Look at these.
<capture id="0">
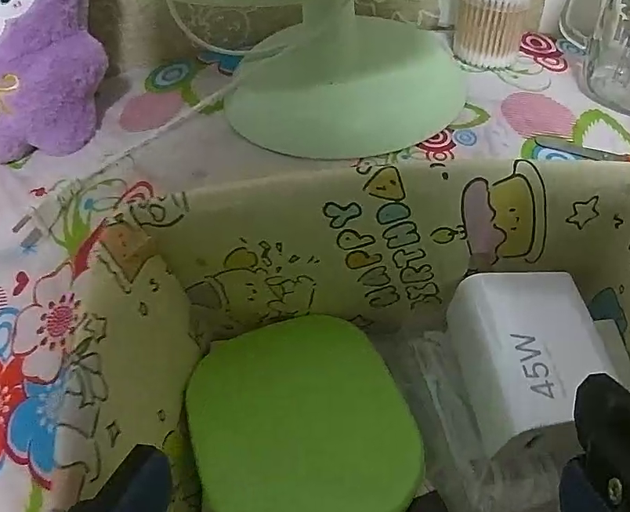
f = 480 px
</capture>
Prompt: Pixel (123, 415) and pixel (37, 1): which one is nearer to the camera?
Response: Pixel (123, 415)

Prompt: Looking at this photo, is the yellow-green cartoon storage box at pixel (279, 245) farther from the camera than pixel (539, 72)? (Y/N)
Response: N

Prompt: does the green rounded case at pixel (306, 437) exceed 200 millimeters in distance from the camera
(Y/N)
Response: N

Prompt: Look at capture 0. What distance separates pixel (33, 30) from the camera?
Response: 275 millimeters

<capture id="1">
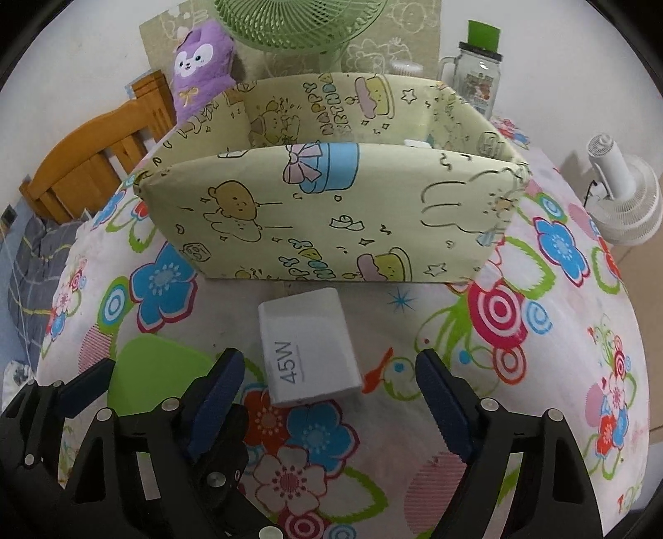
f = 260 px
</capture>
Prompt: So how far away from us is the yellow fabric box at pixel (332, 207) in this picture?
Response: 106 millimeters

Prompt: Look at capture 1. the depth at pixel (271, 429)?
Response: 125 millimeters

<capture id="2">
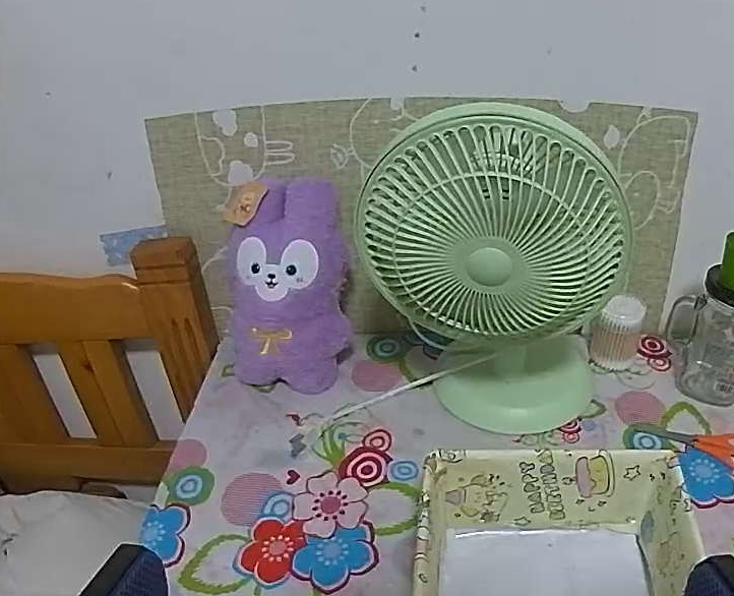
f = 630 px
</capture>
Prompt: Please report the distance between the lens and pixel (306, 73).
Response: 614 millimeters

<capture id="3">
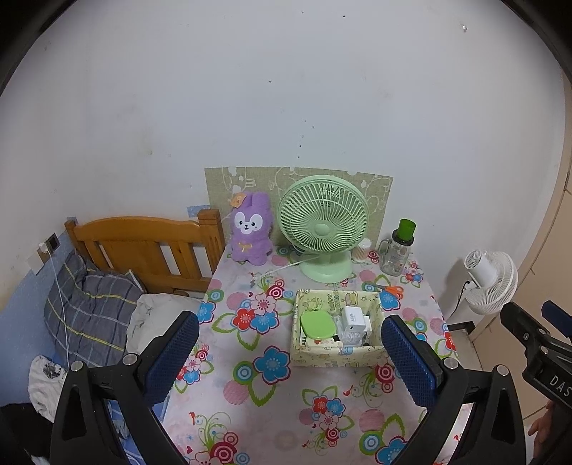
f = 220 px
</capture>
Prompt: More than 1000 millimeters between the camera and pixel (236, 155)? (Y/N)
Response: N

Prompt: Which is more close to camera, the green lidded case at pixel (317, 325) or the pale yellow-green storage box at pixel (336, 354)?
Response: The pale yellow-green storage box

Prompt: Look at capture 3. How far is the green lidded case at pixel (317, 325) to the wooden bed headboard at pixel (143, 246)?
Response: 774 millimeters

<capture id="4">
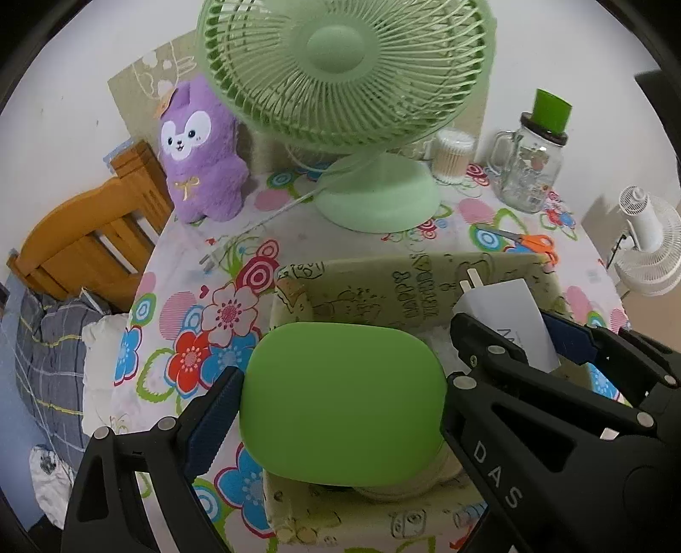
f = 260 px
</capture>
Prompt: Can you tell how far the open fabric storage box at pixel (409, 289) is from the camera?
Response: 175 millimeters

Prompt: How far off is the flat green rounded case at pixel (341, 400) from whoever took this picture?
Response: 102 millimeters

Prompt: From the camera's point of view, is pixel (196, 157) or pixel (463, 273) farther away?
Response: Pixel (196, 157)

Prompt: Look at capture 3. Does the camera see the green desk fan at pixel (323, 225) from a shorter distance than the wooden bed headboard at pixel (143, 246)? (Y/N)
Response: Y

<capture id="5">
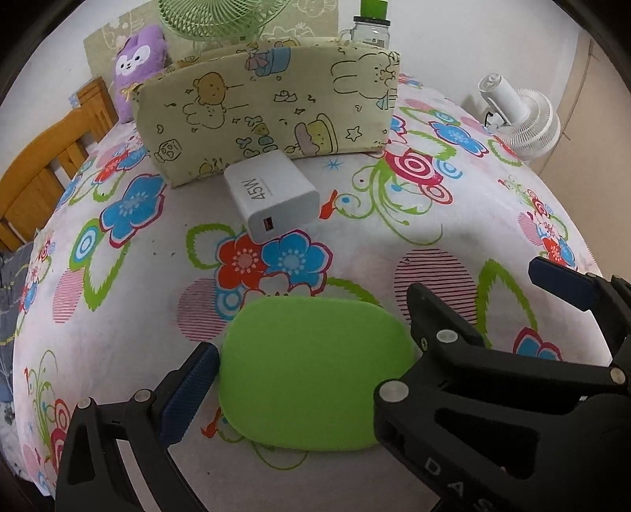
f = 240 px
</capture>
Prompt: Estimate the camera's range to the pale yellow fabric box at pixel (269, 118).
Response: 143 millimeters

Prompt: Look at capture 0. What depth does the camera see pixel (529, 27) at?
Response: 391 millimeters

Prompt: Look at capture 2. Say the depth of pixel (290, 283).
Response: 639 millimeters

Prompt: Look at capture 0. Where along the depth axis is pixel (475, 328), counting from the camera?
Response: 141 millimeters

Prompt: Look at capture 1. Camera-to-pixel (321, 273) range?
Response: 155 millimeters

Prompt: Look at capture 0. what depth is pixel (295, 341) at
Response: 176 millimeters

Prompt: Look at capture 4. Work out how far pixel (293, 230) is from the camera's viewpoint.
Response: 317 millimeters

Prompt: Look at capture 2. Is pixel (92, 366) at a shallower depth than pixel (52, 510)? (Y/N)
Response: N

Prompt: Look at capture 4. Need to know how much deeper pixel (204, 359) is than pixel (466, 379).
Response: 163 millimeters

